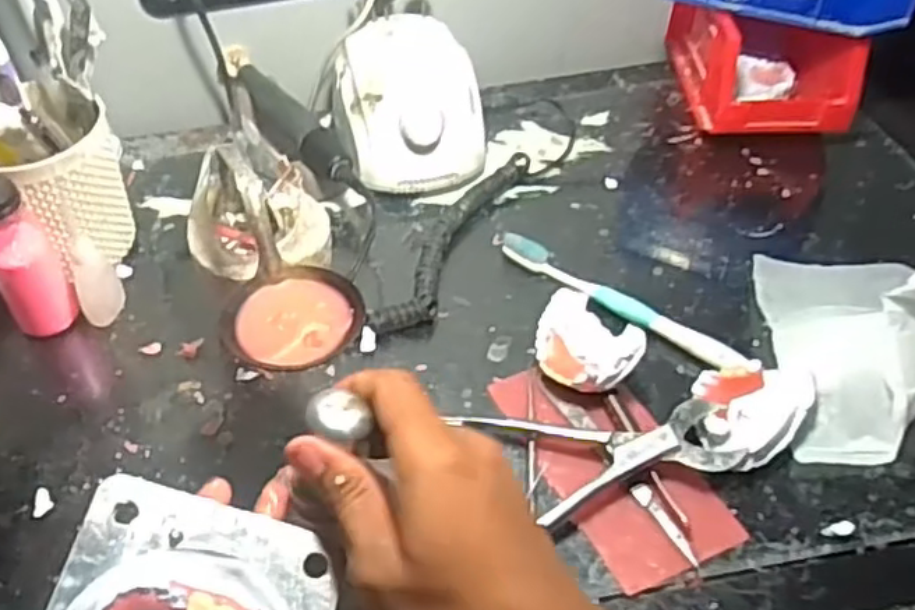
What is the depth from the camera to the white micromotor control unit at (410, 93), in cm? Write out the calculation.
Edges: (407, 12), (407, 196)
Real size across the line of sight ≈ 14.2 cm
Apparent size = 196 - 12 = 184 px
Focal length ≈ 840 px
Distance from the camera = focal length * real size / apparent size = 840 * 14.2 / 184 = 64.8 cm
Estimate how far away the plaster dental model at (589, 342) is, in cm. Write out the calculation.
Edges: (538, 319), (629, 375)
Real size across the line of sight ≈ 6.5 cm
Apparent size = sqrt((629 - 538)^2 + (375 - 319)^2) = 107 px
Distance from the camera = focal length * real size / apparent size = 840 * 6.5 / 107 = 51.0 cm
